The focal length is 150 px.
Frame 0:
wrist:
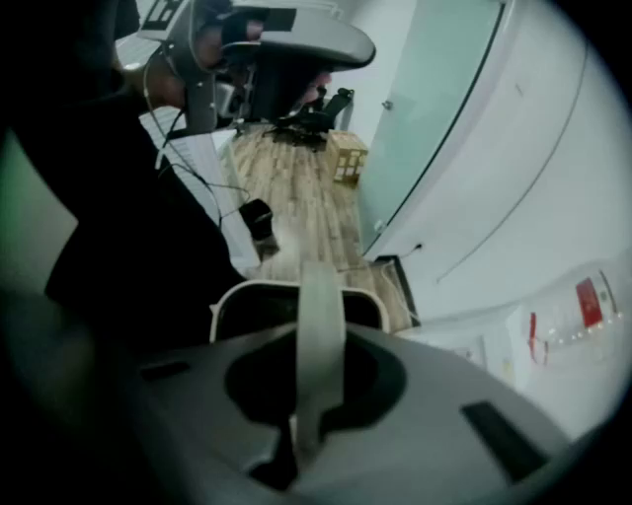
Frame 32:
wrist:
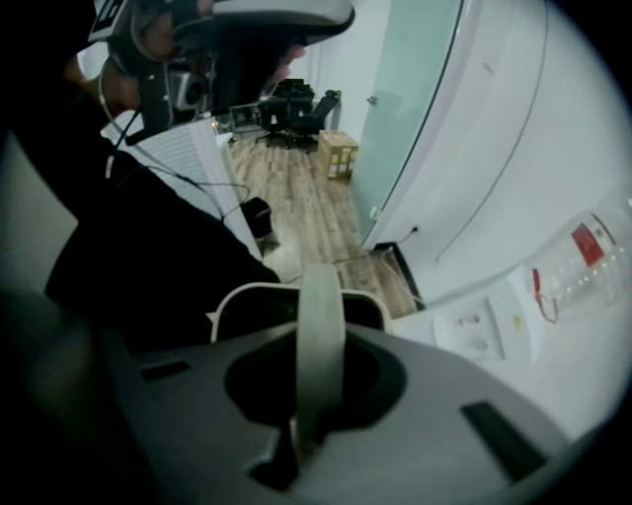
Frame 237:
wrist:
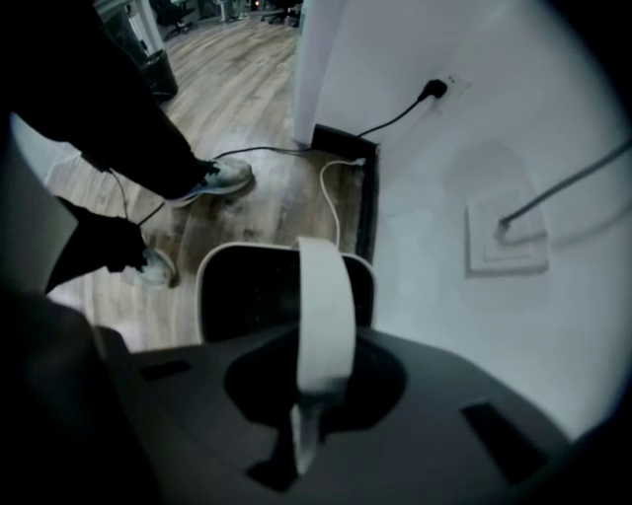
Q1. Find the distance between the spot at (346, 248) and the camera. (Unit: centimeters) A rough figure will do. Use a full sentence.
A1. The camera is separated from the spot at (346, 248) by 44 centimetres.

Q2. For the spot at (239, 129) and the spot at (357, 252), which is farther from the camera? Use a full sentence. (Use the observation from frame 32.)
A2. From the camera's viewpoint, the farther of the spot at (239, 129) and the spot at (357, 252) is the spot at (239, 129).

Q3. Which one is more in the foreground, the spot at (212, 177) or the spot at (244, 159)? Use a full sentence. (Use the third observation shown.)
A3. Between the spot at (212, 177) and the spot at (244, 159), the lens is nearest to the spot at (212, 177).

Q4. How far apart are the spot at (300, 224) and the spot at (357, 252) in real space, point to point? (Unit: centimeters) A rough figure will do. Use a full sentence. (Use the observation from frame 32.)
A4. The estimated distance from the spot at (357, 252) to the spot at (300, 224) is 55 centimetres.

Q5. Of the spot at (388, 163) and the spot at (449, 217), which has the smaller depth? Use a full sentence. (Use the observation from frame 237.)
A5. Measured from the camera, the closer of the spot at (388, 163) and the spot at (449, 217) is the spot at (449, 217).

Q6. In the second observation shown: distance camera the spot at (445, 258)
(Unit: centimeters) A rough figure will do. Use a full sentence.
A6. The spot at (445, 258) is at a depth of 70 centimetres.

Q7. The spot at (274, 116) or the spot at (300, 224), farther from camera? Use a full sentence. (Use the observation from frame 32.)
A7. Of the spot at (274, 116) and the spot at (300, 224), the more distant from the viewpoint is the spot at (274, 116).

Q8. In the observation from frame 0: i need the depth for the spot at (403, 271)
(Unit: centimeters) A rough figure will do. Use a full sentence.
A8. The spot at (403, 271) is at a depth of 107 centimetres.

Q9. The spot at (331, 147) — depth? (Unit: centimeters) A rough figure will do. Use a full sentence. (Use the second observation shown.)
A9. The spot at (331, 147) is at a depth of 142 centimetres.

